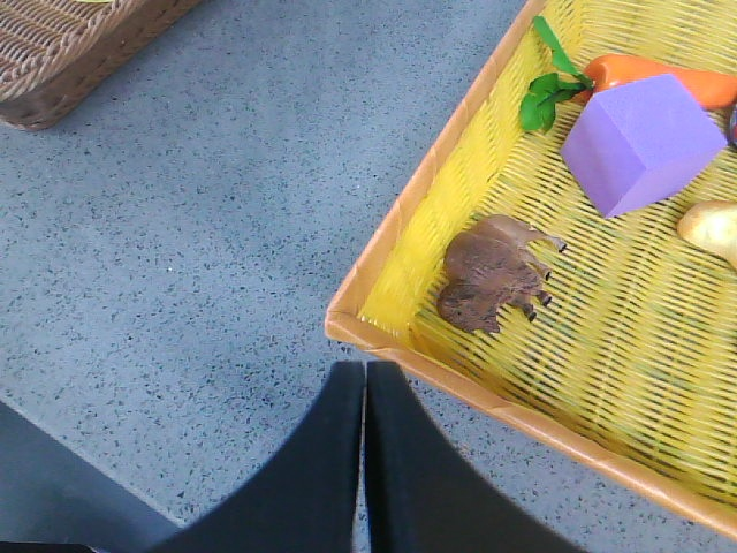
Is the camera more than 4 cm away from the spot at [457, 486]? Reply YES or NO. YES
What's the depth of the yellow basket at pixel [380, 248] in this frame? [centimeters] ~27.7 cm
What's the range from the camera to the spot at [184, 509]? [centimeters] ~28.3 cm
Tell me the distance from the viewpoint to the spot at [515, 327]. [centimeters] ~32.7 cm
